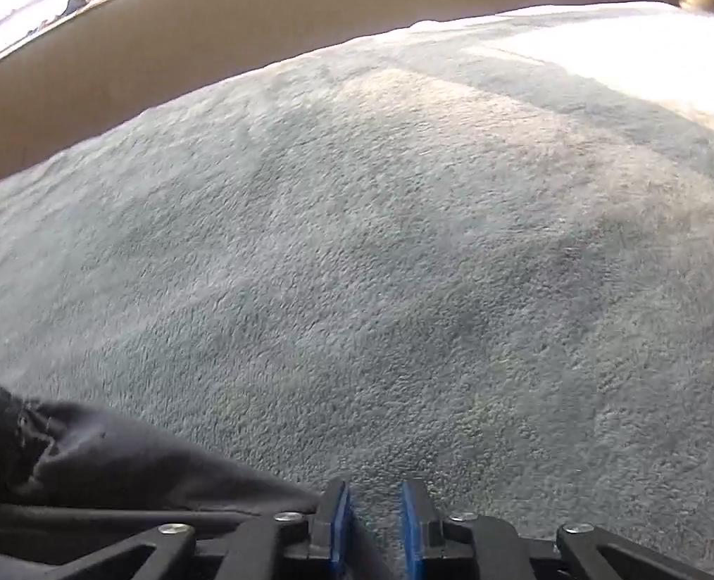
Range to the fuzzy grey fleece blanket at <489, 280> (meters)? Number only.

0.204

depth of the point at <29, 305>
(in meters) Number only.

0.280

How far does the camera sit from the point at <312, 31> (meters)? Number only.

1.079

Judging from the image, how far is the point at <312, 449> from the fuzzy grey fleece blanket at <489, 280> (meters)? Number only.

0.095

Would the point at <384, 260> be farther from the viewpoint than the point at <312, 449>?

Yes

I'd like the distance from the camera to the point at <124, 514>. (in meters) Number only.

0.136

In the actual world, the point at <94, 117> is how far from the point at <124, 514> (meters)? Number only.

1.197

